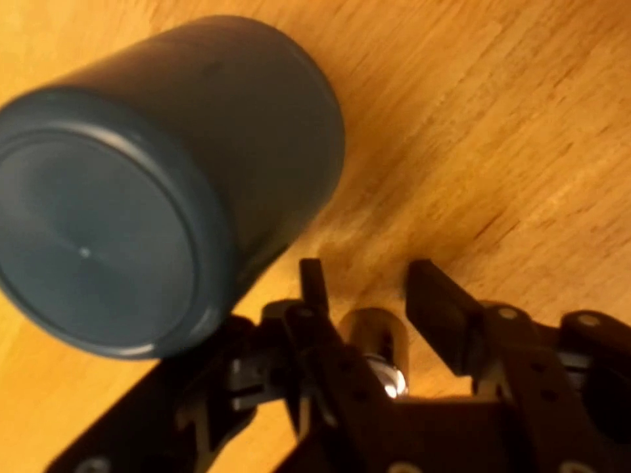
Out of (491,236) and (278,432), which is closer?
(491,236)

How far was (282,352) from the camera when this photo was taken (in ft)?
0.385

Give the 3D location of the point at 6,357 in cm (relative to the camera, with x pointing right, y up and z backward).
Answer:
(-15.2, -6.0, -22.9)

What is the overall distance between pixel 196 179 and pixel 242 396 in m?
0.059

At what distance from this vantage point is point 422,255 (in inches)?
6.57

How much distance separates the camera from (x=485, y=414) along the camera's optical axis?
9.4 centimetres

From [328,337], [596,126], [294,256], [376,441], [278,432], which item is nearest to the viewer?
[376,441]

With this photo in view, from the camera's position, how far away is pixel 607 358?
0.112m

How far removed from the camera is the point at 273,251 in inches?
4.20

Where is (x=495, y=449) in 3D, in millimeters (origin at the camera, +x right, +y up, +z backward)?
(31, -37, -85)

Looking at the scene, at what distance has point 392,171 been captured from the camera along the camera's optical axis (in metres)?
0.156

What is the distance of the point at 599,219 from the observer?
5.95 inches

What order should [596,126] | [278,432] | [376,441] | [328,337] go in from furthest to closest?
[278,432], [596,126], [328,337], [376,441]

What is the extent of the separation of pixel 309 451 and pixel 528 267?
0.358 feet

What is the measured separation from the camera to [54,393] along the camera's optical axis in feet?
0.768

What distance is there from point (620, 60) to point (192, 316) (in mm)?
128

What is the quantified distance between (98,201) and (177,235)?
0.015 meters

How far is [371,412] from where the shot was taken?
83 mm

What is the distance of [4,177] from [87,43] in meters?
0.092

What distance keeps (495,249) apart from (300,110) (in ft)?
0.270

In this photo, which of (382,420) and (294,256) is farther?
(294,256)

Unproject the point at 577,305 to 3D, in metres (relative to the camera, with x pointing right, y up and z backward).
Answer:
(0.086, -0.023, -0.164)
